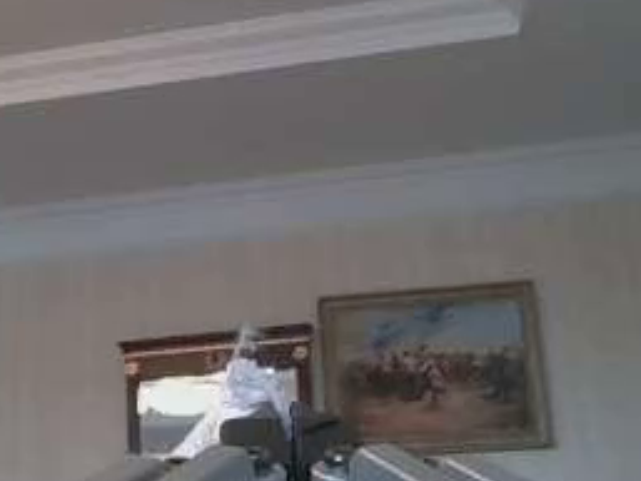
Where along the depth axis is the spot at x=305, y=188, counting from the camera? 393 centimetres
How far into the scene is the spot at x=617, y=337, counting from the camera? 363 centimetres
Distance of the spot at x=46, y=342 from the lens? 385 centimetres
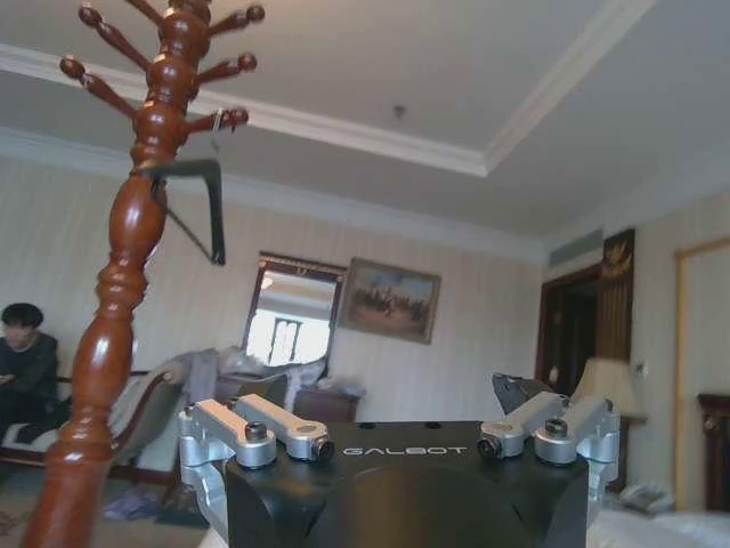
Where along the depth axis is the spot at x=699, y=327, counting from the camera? 236 centimetres
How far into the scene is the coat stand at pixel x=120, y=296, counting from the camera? 69 centimetres
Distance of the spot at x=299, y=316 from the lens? 370 centimetres
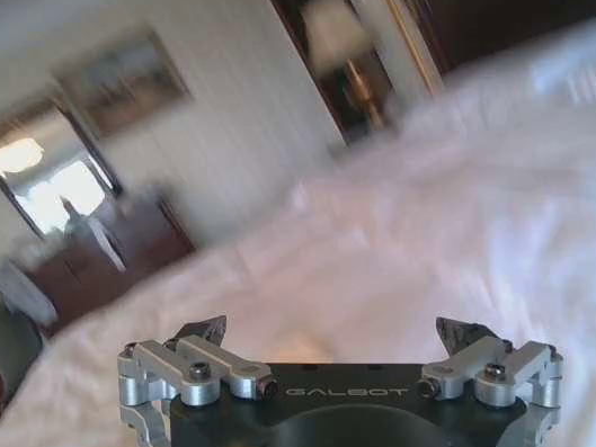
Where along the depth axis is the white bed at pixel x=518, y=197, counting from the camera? 63 centimetres
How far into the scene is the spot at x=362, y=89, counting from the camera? 250 centimetres
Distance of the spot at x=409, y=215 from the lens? 84 centimetres
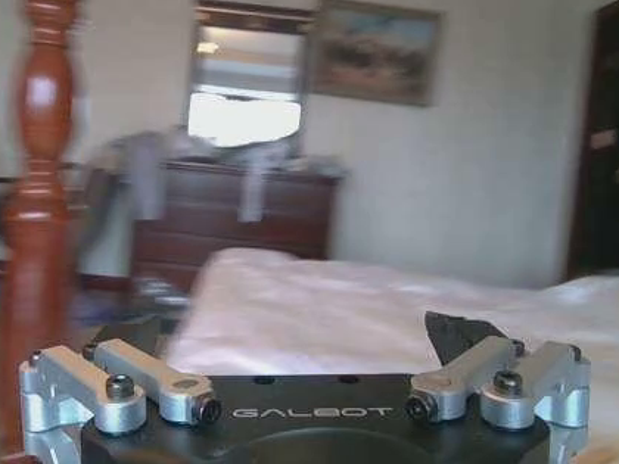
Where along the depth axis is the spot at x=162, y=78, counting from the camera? 357 centimetres
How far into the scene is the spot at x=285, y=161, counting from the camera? 333 centimetres
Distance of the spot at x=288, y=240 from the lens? 328 centimetres
